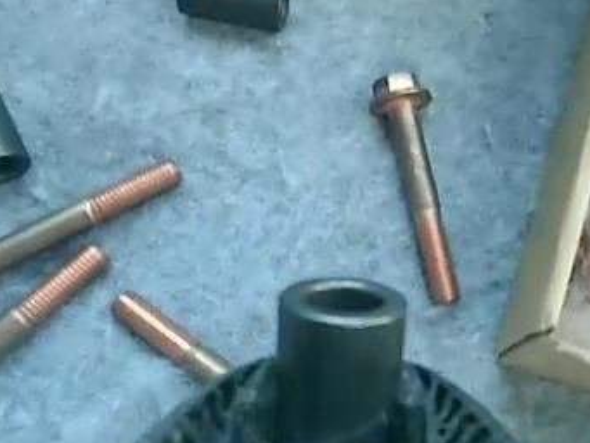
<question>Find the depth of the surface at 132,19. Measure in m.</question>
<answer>The surface at 132,19 sits about 0.272 m away.</answer>
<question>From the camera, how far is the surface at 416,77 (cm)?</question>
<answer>Somewhere near 26.4 cm.</answer>
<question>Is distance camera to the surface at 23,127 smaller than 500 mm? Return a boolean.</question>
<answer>True</answer>
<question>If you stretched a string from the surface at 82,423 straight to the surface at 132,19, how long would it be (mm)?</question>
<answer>approx 132 mm</answer>
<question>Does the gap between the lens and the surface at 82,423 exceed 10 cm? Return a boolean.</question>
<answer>True</answer>
